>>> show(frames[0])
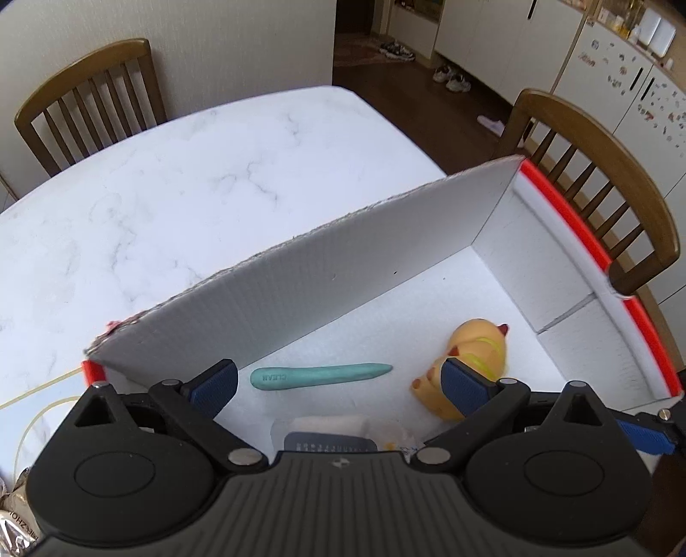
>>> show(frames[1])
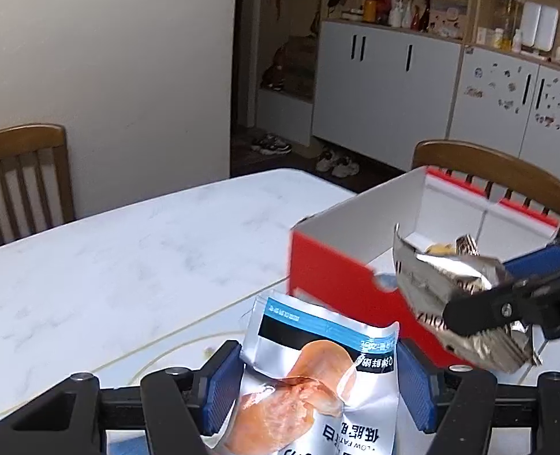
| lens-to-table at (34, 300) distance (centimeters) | 45.4 |
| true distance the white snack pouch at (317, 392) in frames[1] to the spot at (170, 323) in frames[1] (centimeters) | 33.5 |
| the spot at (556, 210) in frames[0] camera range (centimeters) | 16.7 |
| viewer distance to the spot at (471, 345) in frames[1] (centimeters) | 19.8 |
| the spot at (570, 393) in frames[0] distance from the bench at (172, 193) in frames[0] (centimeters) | 34.0 |
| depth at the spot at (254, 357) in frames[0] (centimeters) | 20.3 |
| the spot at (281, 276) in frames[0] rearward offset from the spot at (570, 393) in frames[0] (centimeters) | 6.8 |
